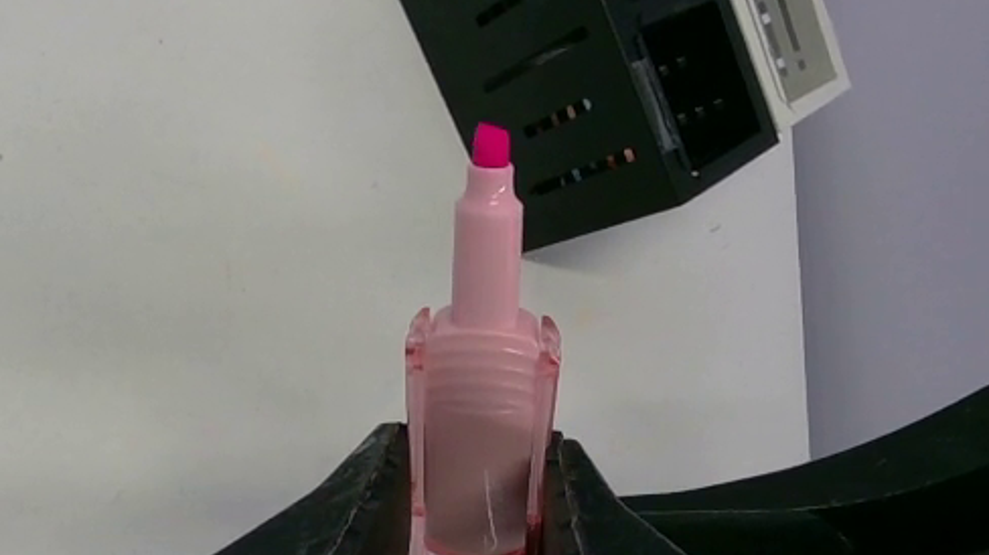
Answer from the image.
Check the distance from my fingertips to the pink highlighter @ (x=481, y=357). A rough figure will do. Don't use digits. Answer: Three centimetres.
